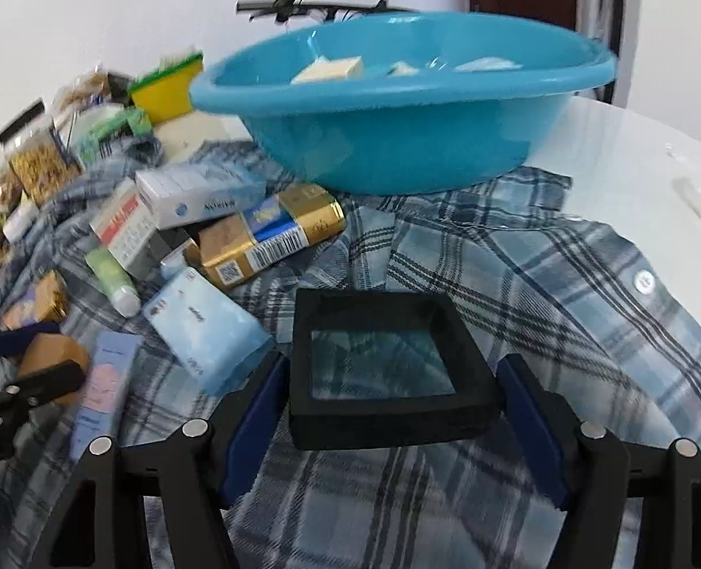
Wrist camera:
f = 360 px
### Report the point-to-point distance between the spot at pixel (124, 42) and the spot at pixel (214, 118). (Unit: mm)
537

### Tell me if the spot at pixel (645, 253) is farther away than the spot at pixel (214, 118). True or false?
False.

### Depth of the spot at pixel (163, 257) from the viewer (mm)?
201

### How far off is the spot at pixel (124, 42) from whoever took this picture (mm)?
594

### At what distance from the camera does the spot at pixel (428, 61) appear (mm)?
354

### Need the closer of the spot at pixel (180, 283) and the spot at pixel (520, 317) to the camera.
spot at pixel (520, 317)

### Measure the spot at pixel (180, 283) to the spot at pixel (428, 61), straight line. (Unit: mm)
363

